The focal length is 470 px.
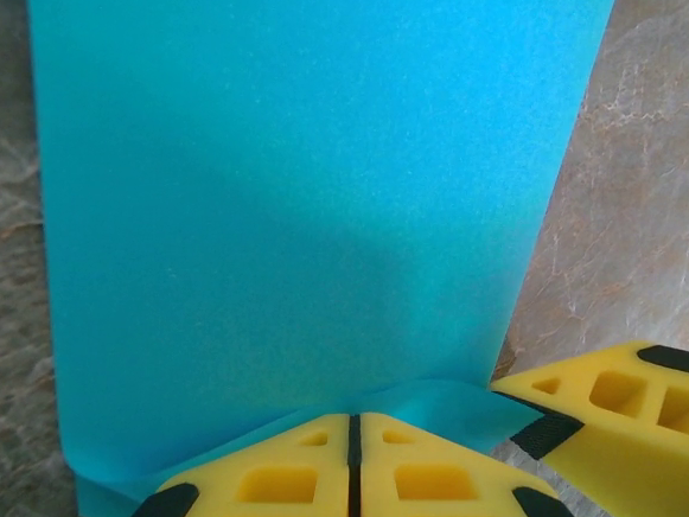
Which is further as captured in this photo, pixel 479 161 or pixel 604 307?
pixel 604 307

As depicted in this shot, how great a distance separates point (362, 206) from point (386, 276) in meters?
0.015

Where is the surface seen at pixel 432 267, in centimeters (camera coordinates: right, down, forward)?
(1.7, 0.2, 9.1)

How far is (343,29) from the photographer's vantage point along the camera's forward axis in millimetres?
64

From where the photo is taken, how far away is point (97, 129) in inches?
2.01

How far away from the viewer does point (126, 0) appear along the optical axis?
0.048 metres

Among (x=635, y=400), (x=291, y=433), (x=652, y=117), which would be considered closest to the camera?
(x=291, y=433)

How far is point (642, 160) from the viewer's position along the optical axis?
13.3 cm

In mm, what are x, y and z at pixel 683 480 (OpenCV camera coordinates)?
(70, 46, 94)

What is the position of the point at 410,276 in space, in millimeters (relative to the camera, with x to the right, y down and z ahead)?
(13, 4, 89)

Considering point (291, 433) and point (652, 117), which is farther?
point (652, 117)

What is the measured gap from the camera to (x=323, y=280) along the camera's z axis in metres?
0.077

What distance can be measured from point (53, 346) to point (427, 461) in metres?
0.054

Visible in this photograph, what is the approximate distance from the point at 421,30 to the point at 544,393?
3.30 inches

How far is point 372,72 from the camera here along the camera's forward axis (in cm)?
6.9

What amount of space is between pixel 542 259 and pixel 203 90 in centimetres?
9.4

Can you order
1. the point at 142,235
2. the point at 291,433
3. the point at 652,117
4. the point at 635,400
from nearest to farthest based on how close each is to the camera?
the point at 142,235
the point at 291,433
the point at 635,400
the point at 652,117

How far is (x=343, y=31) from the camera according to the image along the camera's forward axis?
2.52 inches

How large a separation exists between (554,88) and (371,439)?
3.05 inches

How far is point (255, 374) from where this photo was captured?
75 millimetres

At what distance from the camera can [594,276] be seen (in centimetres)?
14.0

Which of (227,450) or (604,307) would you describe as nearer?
(227,450)
